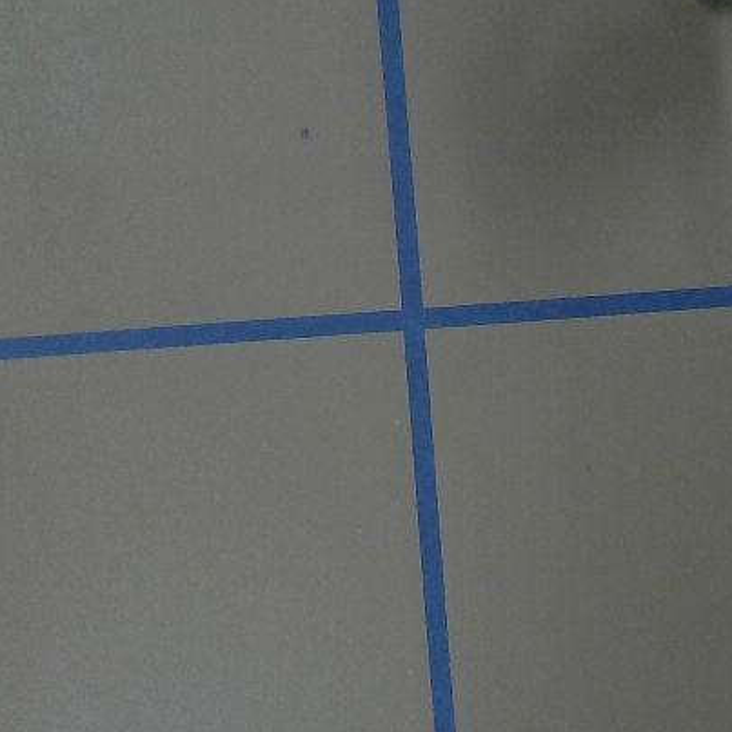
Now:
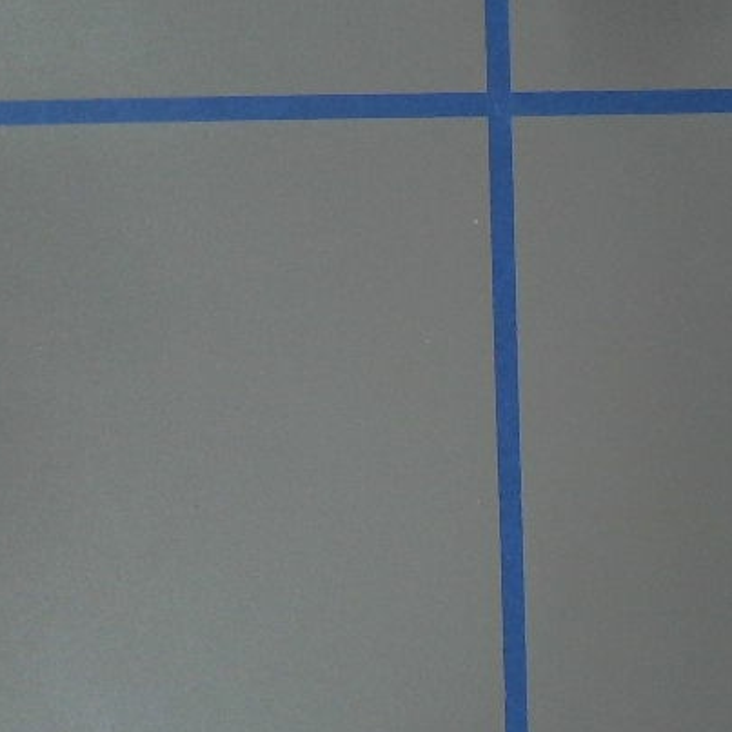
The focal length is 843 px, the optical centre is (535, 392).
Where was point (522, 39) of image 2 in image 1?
[431, 261]
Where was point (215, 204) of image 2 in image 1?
[164, 421]
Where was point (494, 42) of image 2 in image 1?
[407, 265]
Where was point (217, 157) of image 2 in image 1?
[164, 379]
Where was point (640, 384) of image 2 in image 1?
[555, 559]
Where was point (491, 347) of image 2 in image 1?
[418, 534]
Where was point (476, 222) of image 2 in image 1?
[399, 423]
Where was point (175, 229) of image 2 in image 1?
[129, 445]
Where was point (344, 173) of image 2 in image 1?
[278, 387]
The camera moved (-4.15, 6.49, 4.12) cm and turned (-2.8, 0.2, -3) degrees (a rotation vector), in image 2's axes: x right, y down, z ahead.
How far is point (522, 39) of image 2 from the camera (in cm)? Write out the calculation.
Match in image 1: (431, 261)
Lens distortion: small
With the camera's turn undone = (431, 261) rotated by (2.8, -0.2, 3) degrees = (435, 213)
Shift in y = 213 − 39 = 174 px
Pixels from centre = 213 − 392 = -179 px
Depth = (focal length × move down − pixels from centre × move ahead) ÷ shift = (843 × 6.49 − (-179) × 4.12) ÷ 174 = (5471.07 − (-737.48)) ÷ 174 = 6208.55 ÷ 174 = 35.7 cm
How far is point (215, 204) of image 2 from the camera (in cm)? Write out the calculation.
Match in image 1: (164, 421)
Lens distortion: small
With the camera's turn undone = (164, 421) rotated by (2.8, -0.2, 3) degrees = (161, 360)
Shift in y = 360 − 204 = 156 px
Pixels from centre = 360 − 392 = -32 px
Depth = (focal length × move down − pixels from centre × move ahead) ÷ shift = (843 × 6.49 − (-32) × 4.12) ÷ 156 = (5471.07 − (-131.84)) ÷ 156 = 5602.91 ÷ 156 = 35.9 cm
